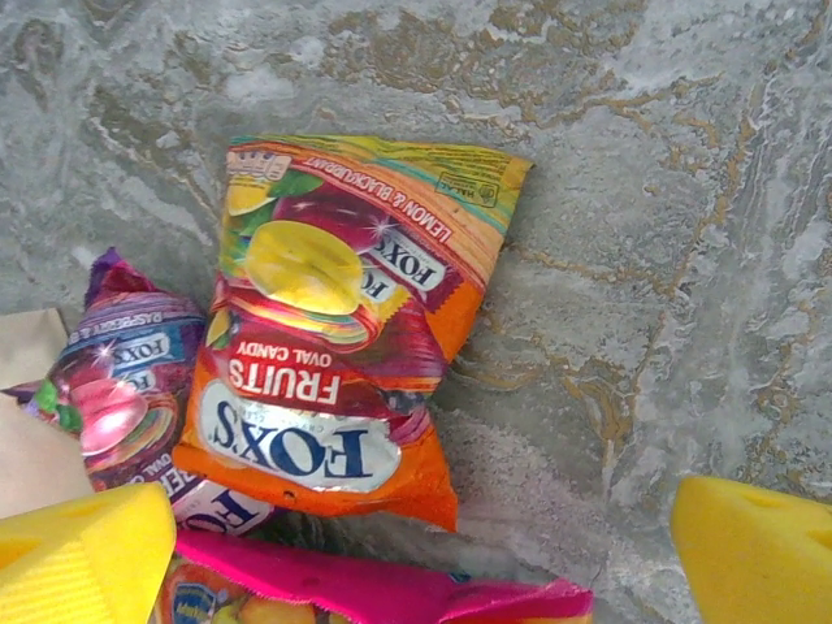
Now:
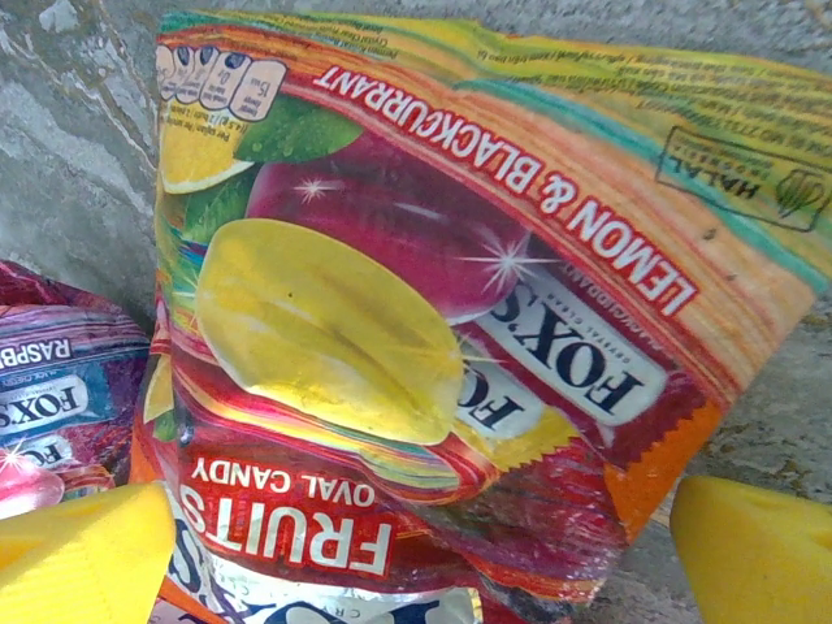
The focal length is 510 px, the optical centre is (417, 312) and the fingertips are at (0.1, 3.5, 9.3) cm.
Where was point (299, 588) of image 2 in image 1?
[291, 412]
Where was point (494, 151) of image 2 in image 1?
[376, 185]
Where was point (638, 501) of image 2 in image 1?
[444, 331]
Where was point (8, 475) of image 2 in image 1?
[117, 395]
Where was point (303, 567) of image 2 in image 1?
[293, 400]
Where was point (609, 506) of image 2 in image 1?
[430, 333]
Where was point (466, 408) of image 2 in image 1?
[364, 289]
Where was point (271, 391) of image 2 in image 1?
[280, 296]
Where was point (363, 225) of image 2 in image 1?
[322, 219]
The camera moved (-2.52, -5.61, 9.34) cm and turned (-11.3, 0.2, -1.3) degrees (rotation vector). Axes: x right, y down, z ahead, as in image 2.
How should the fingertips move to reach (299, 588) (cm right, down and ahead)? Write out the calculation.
Same point in image 1: (291, 412)
Lens distortion: small
Without the rotation = (291, 412) rotated by (11.3, -0.2, 1.3) degrees = (290, 307)
Disparity in y = 307 − 588 = -281 px
Pixels from centre = 307 − 312 = -5 px
Depth = (focal length × move down − pixels from centre × move ahead) / disparity = (510 × (-5.61) − (-5) × 9.34) / (-281) = (-2861.1 − (-46.7)) / (-281) = -2814.4 / (-281) = 10.0 cm
Right of the camera = (x − centre x) × depth / focal length = (299 − 417) × 10.0 / 510 = -2.3 cm
Down from the camera = (y − centre y) × depth / focal length = (588 − 312) × 10.0 / 510 = 5.4 cm
Offset = (right, down, depth) − fingertips = (-2.3, 5.4, 10.0) − (0.1, 3.5, 9.3) = (-2.4, 1.9, 0.7) cm
Would the fingertips close on that exact spot? no
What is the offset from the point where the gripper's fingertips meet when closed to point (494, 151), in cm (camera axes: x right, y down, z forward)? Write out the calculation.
Same point in image 1: (376, 185)
Lens distortion: small
Without the rotation = (376, 185) rotated by (11.3, -0.2, 1.3) degrees = (375, 70)
Disparity in x = 375 − 494 = -119 px
Pixels from centre = 375 − 417 = -42 px
Depth = (focal length × move right − pixels from centre × move ahead) / disparity = (510 × (-2.52) − (-42) × 9.34) / (-119) = (-1285.2 − (-392.28)) / (-119) = -892.92 / (-119) = 7.5 cm
Right of the camera = (x − centre x) × depth / focal length = (494 − 417) × 7.5 / 510 = 1.1 cm
Down from the camera = (y − centre y) × depth / focal length = (151 − 312) × 7.5 / 510 = -2.4 cm
Offset = (right, down, depth) − fingertips = (1.1, -2.4, 7.5) − (0.1, 3.5, 9.3) = (1.0, -5.9, -1.8) cm
Would the fingertips close on that exact spot? no
